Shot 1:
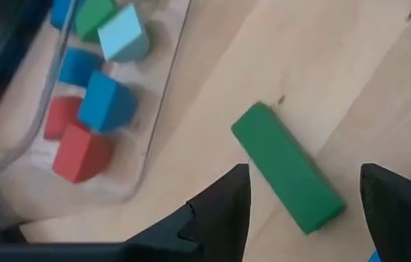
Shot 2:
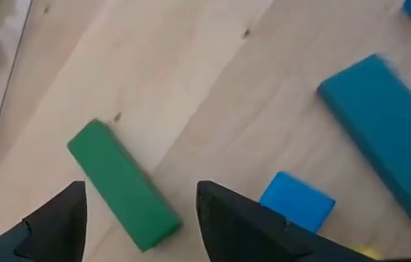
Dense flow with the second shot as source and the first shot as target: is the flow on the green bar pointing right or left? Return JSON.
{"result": "right"}
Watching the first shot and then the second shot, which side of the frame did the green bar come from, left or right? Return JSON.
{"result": "right"}
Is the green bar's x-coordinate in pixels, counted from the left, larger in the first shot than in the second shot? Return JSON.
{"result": "yes"}
